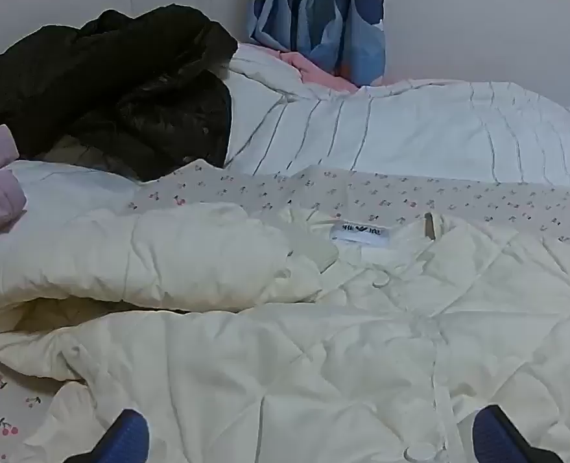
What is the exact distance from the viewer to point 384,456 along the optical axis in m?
0.151

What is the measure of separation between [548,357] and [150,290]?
256 mm

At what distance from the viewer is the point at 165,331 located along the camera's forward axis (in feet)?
0.762

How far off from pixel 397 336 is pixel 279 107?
2.106 feet

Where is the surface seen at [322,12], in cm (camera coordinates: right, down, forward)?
(8.2, -55.0, 88.6)

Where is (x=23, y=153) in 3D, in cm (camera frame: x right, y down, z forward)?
(-42.6, -14.7, 54.7)

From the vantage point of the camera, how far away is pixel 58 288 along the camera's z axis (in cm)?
22.5

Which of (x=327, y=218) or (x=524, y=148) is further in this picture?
(x=524, y=148)

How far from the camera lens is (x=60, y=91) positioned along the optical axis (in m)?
0.519

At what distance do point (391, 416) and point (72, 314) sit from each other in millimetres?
220

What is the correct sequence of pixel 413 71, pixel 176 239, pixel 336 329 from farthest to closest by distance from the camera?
pixel 413 71, pixel 176 239, pixel 336 329

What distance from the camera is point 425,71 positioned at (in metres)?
0.966

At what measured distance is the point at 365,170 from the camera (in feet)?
2.001

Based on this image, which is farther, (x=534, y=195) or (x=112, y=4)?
(x=112, y=4)

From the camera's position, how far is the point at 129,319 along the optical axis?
0.237 metres

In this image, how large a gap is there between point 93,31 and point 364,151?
539mm

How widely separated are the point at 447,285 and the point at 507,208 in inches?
9.96

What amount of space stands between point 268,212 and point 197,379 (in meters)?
0.297

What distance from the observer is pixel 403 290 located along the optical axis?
31.0 centimetres

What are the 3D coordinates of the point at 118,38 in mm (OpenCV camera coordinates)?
(-255, -307, 529)

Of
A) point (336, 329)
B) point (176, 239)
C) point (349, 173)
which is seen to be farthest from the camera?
point (349, 173)

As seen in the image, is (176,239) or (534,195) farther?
(534,195)

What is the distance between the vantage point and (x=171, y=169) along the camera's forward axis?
61.9cm
